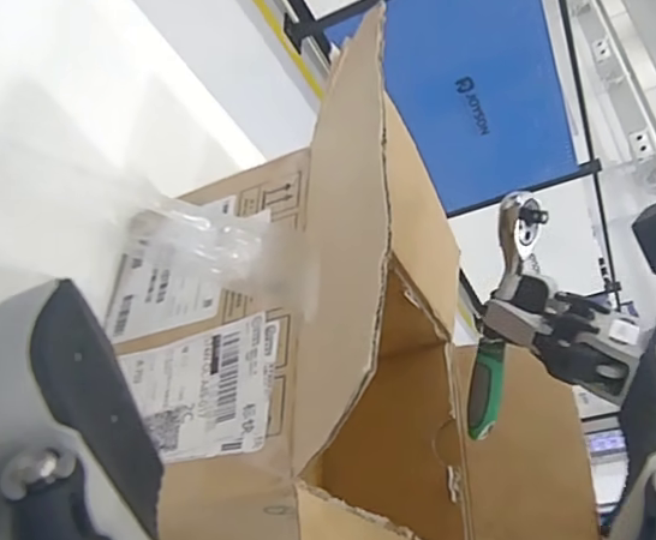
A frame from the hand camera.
How much further from the lens than pixel (x=654, y=520) is pixel (x=547, y=329)?
about 30.7 centimeters
What's the range from the camera to pixel (x=254, y=282)?
about 35.2 centimeters
is pixel (x=215, y=210) further away than 61 centimeters from cam
no
